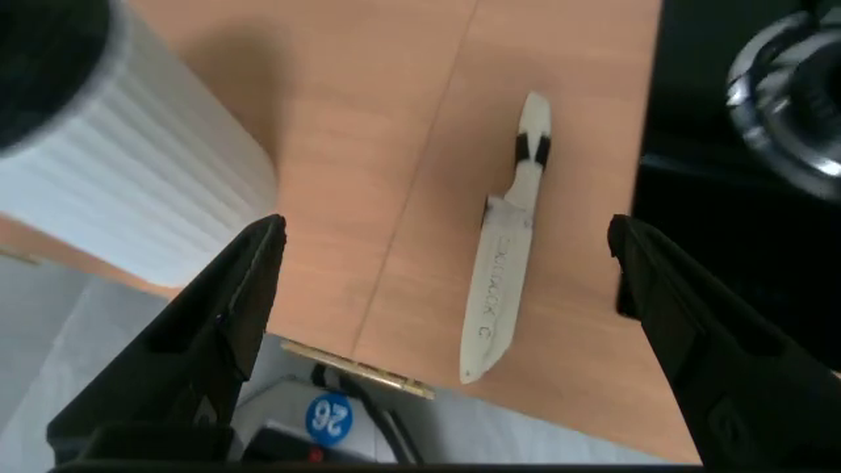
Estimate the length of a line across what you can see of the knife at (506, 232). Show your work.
Actual size ≈ 27.7 cm
Endpoints: (479, 379), (532, 93)
Size in pixels = √((532 − 479)² + (379 − 93)²) = 291 px
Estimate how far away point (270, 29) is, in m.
0.506
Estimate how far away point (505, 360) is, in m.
0.353
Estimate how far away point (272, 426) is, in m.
1.132
